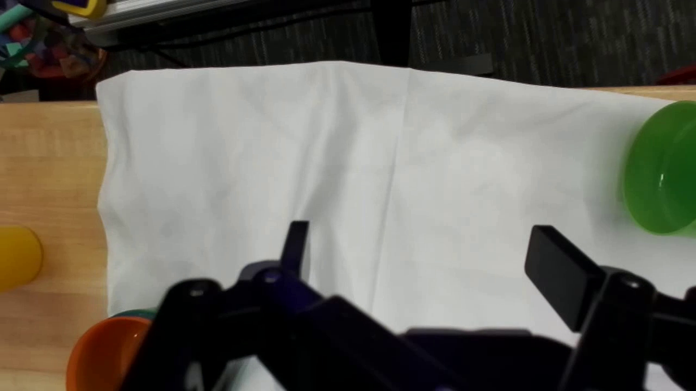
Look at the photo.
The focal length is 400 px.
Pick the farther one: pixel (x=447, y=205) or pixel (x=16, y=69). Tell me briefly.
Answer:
Pixel (x=16, y=69), by depth.
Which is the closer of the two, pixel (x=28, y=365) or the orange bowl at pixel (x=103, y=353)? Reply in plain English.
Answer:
The orange bowl at pixel (x=103, y=353), by the look of it.
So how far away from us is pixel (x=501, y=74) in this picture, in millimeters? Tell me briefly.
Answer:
About 1324 mm from the camera.
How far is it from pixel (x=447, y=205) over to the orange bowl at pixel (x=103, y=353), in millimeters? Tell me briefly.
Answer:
Roughly 316 mm in a straight line.
